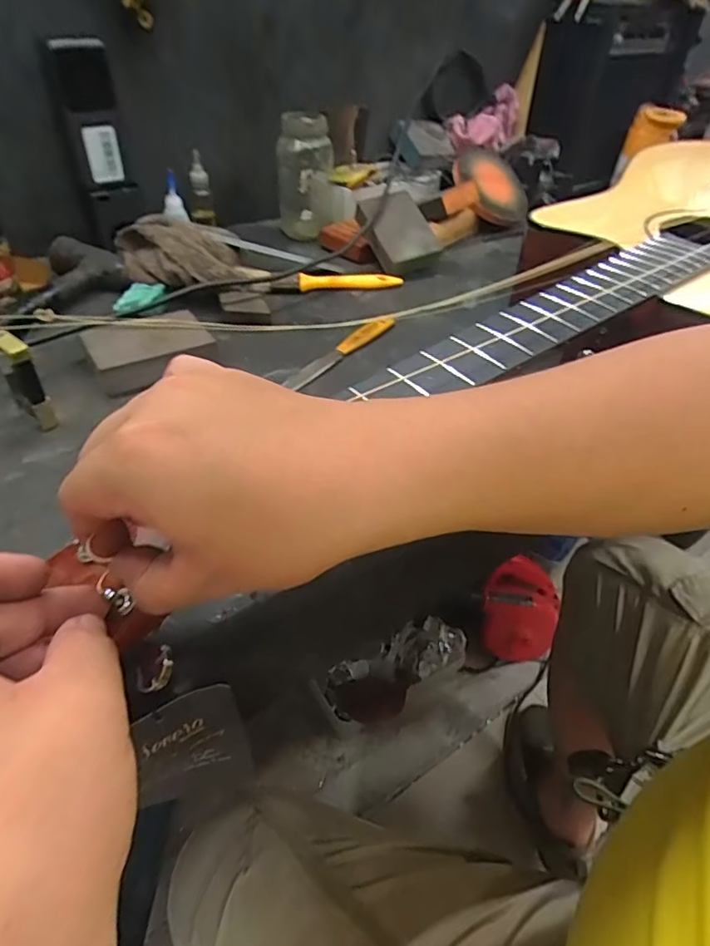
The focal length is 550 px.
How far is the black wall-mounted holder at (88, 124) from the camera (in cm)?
56.7
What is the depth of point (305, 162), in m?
0.681
